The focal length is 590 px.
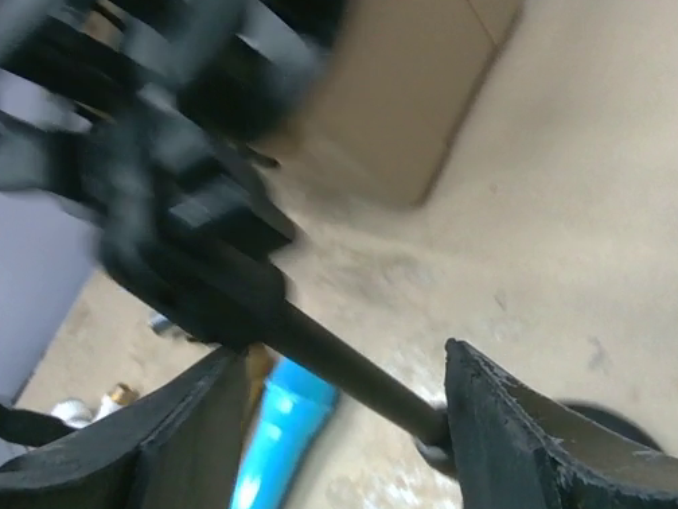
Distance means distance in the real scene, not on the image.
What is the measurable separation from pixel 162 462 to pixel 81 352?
0.669 m

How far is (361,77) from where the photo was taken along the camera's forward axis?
368 millimetres

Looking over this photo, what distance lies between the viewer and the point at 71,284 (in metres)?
0.811

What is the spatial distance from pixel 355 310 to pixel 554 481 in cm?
37.1

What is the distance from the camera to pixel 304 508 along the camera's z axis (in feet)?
1.291

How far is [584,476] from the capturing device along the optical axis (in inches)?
2.73

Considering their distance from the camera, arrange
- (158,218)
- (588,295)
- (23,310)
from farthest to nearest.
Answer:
(23,310) → (588,295) → (158,218)

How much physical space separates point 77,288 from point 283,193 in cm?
41.2

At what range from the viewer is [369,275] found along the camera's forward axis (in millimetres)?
453

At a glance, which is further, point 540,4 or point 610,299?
point 540,4

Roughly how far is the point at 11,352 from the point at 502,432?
0.837 meters

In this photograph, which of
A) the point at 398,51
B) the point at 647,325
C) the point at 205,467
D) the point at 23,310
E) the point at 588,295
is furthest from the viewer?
the point at 23,310

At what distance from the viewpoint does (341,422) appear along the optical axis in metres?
0.406

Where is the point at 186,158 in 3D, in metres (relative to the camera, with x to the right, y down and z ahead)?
(-0.035, -0.022, 0.134)

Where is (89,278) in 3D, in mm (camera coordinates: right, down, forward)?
(-351, 34, 823)

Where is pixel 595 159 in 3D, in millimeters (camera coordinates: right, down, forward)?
(165, -61, 376)

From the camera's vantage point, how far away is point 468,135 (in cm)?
45.2

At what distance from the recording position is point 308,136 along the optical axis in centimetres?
37.7

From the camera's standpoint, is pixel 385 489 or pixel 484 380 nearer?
pixel 484 380

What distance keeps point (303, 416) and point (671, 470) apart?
336 mm

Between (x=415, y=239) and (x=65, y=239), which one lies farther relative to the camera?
(x=65, y=239)

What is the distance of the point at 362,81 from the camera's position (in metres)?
0.371

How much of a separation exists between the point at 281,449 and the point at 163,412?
1.022 ft
